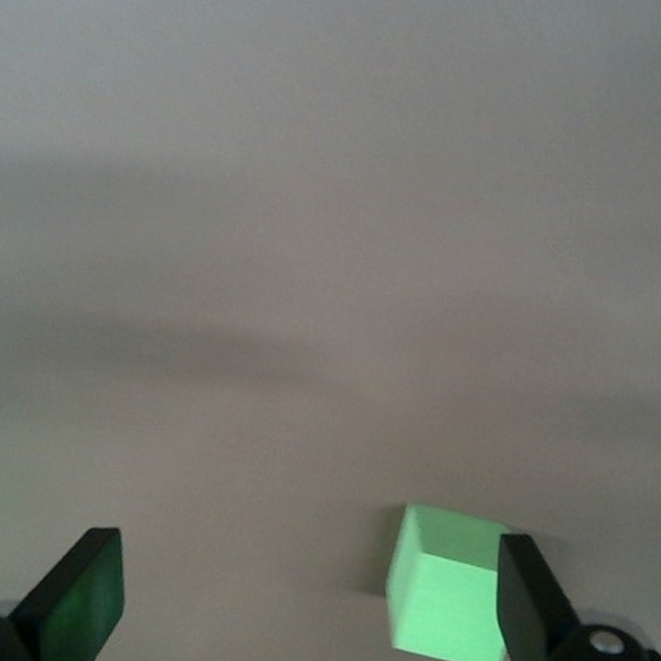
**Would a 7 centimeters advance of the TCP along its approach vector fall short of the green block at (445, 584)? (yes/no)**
yes

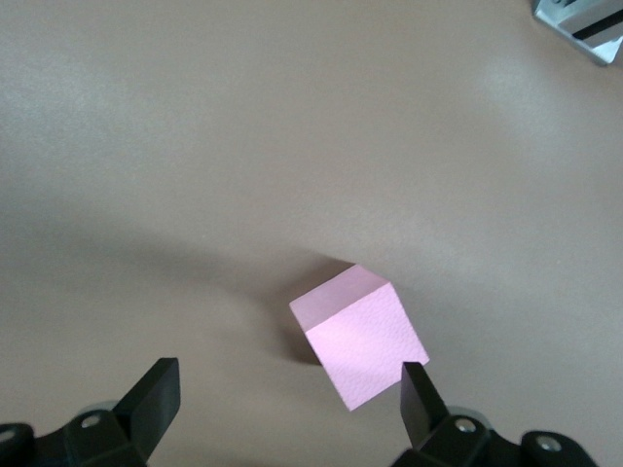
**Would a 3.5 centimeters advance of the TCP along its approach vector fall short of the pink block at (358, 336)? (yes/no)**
yes

